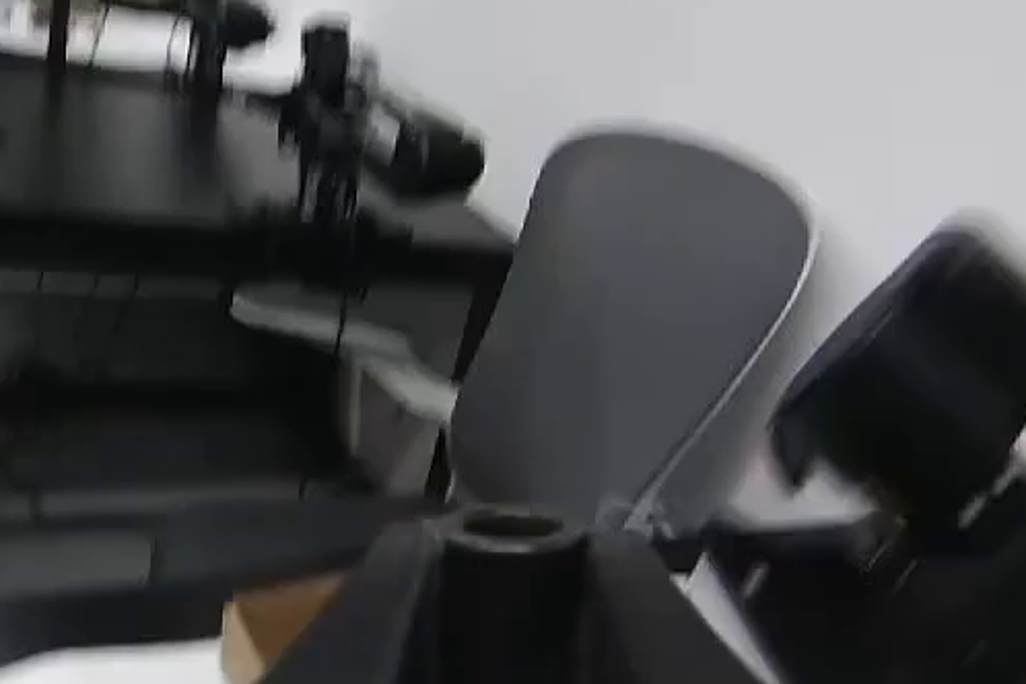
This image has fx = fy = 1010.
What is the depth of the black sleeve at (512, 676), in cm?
10.8
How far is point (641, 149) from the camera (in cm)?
125.0
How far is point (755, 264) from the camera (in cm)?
104.1
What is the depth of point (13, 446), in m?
2.109
